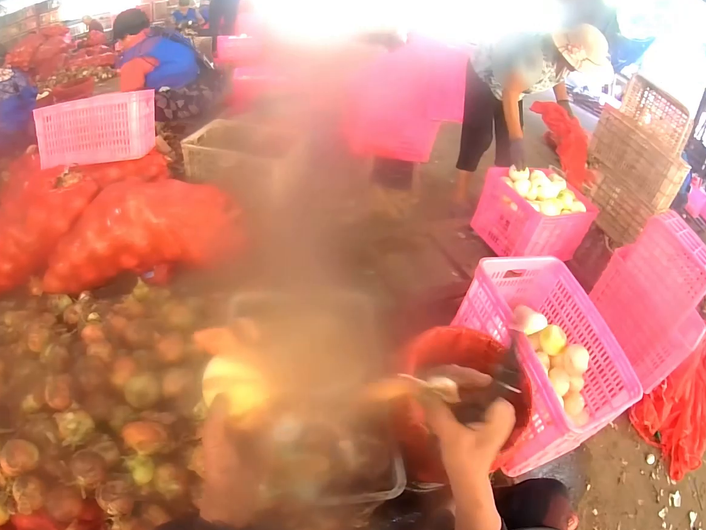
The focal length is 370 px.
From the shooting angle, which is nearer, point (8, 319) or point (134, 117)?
point (8, 319)

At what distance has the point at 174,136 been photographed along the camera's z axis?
1.985 m

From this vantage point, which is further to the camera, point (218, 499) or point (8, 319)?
point (8, 319)

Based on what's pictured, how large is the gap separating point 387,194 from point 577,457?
1.251 meters

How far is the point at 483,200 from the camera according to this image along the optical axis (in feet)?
4.907

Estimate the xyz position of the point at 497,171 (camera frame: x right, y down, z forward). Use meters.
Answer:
(0.599, -0.379, 1.415)

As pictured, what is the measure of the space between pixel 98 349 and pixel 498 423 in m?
0.885

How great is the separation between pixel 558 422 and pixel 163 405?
0.906 m

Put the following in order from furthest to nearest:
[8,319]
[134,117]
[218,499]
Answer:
[134,117], [8,319], [218,499]

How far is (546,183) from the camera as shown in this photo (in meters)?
1.346

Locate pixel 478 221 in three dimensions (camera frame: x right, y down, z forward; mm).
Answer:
(540, -186, 1522)

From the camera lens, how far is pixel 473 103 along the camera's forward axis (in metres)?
1.581

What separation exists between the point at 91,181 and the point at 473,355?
1.352 m

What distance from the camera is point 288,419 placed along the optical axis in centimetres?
63.2

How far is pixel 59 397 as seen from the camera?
0.562m

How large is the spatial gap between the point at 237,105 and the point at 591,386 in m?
2.414

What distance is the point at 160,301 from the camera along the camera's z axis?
43.75 inches

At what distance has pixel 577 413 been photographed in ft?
2.786

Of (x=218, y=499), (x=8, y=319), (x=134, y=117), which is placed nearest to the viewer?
(x=218, y=499)

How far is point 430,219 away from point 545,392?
3.298ft

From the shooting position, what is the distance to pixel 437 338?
770 mm

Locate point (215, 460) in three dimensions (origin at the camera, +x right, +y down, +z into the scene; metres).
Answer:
(-0.143, 0.213, 0.344)
